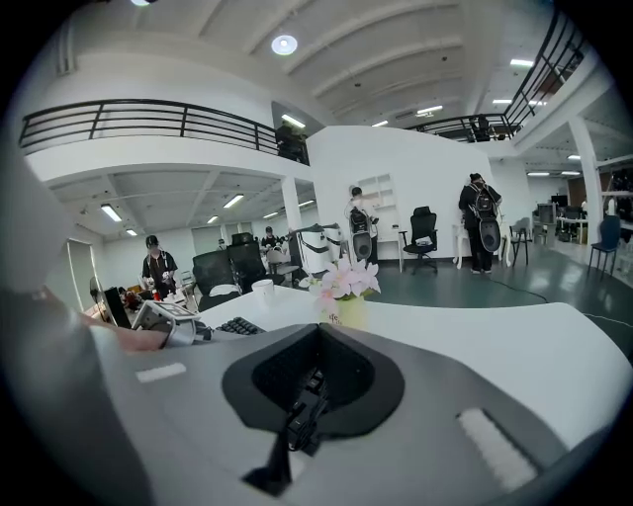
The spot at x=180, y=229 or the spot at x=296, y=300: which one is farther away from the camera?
the spot at x=180, y=229
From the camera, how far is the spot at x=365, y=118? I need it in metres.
around 4.73 meters
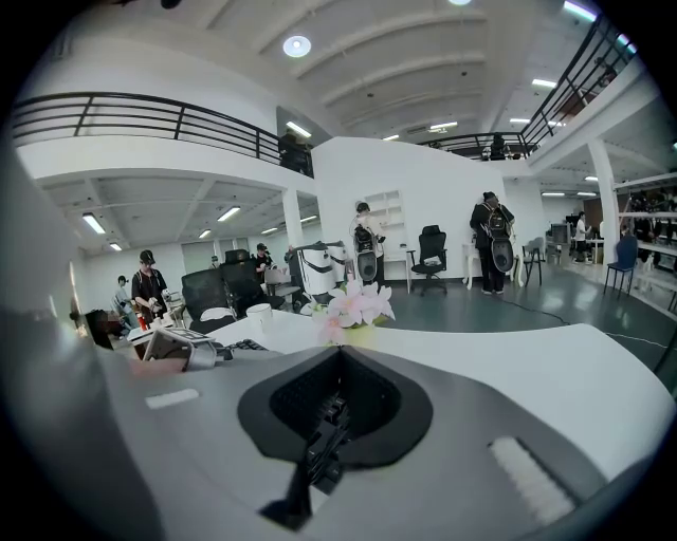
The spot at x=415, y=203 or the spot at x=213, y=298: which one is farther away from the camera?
the spot at x=415, y=203
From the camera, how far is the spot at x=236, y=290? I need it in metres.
around 1.65 meters
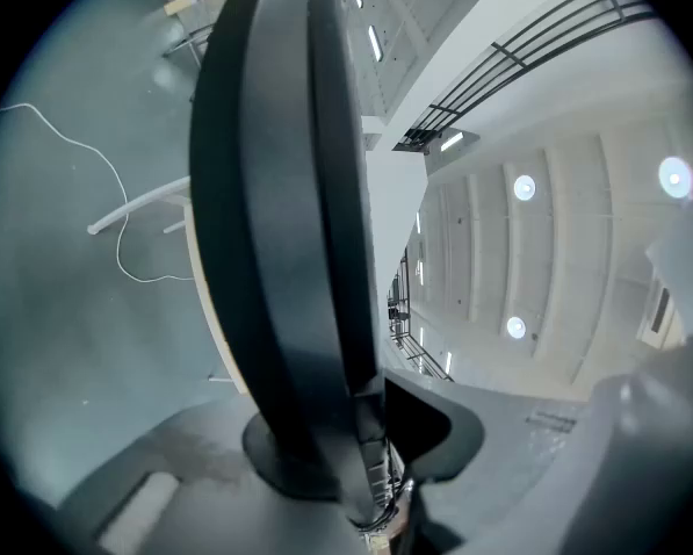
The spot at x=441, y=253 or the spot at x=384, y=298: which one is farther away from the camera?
the spot at x=441, y=253
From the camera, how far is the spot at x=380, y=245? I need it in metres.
around 3.68 meters
